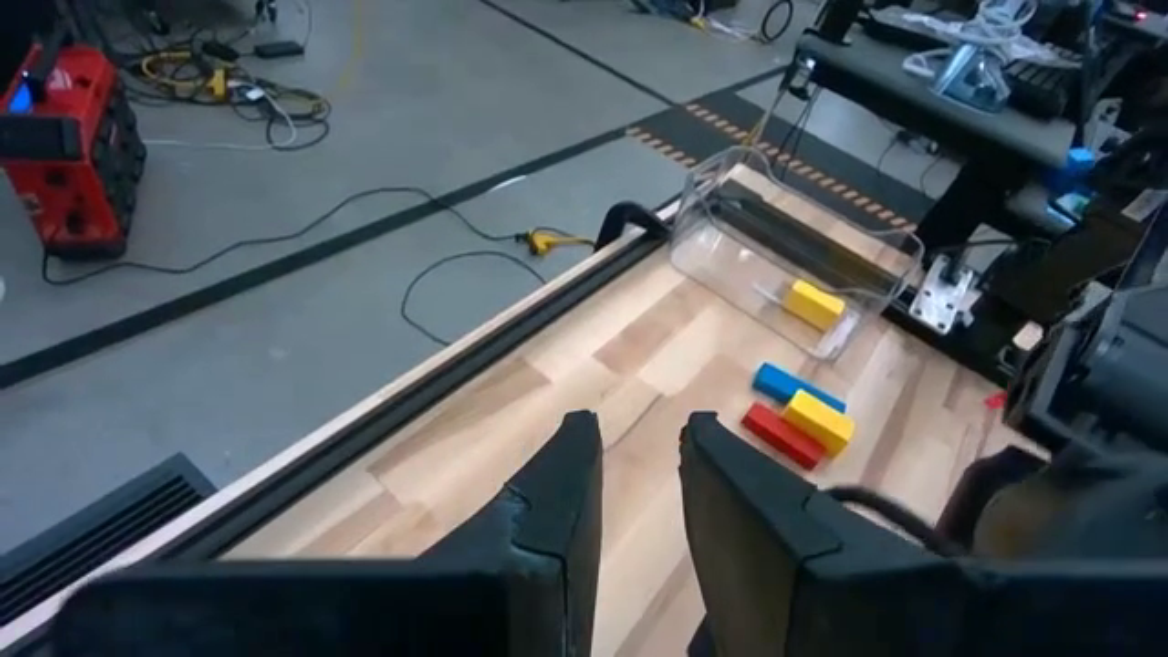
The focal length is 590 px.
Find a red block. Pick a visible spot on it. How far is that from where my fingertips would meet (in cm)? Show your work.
Where the fingertips would meet: at (643, 437), depth ≈ 11.0 cm
Red block: at (800, 448), depth ≈ 53.6 cm
Forward = object depth - fingertip depth = 53.6 - 11.0 = 42.6 cm
Right of the fingertips ≈ 18.2 cm
Down from the fingertips ≈ 8.4 cm
Straight-line distance = sqrt(forward^2 + right^2 + down^2) = sqrt(42.6^2 + 18.2^2 + 8.4^2) = 47.1 cm
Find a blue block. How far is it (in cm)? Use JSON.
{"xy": [776, 384], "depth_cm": 58.4}
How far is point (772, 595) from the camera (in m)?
0.06
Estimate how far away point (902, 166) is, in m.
3.32
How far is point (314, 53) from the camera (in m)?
2.74
